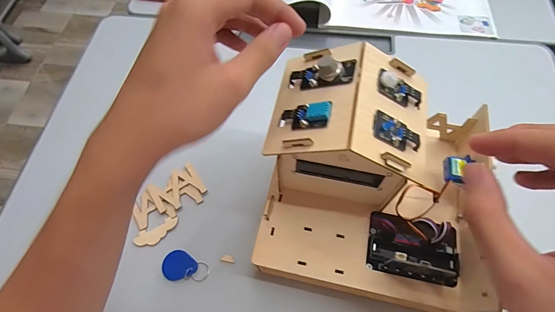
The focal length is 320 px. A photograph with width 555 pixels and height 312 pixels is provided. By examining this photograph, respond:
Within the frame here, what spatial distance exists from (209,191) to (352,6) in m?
0.361

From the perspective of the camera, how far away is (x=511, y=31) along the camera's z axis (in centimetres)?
49.8

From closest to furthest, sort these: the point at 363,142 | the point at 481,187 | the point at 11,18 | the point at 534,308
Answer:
the point at 534,308 → the point at 481,187 → the point at 363,142 → the point at 11,18

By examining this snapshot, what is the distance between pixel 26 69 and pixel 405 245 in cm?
157.9

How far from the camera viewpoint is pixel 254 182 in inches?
14.81

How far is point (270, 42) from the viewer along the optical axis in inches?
8.87

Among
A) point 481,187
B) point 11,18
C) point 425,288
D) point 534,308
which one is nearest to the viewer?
point 534,308

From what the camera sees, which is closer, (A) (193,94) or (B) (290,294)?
(A) (193,94)

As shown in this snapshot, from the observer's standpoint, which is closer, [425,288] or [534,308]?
[534,308]

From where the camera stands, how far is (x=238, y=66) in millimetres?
207

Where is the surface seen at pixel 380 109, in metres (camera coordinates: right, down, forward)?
(0.078, -0.035, 0.244)

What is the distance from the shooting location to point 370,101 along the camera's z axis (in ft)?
0.794

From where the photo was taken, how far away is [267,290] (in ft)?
1.105

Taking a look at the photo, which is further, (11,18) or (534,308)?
(11,18)

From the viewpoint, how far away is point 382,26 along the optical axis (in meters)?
0.494

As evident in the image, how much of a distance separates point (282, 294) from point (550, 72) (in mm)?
464

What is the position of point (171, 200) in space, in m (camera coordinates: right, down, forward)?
(-0.124, 0.051, 0.376)

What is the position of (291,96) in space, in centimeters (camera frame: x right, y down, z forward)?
(1.2, -5.1, 27.2)

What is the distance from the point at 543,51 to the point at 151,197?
22.25 inches

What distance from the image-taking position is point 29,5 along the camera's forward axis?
56.71 inches

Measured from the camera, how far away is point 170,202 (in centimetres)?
37.4

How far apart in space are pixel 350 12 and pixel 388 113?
32.1 cm

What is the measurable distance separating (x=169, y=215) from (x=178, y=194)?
0.026 meters
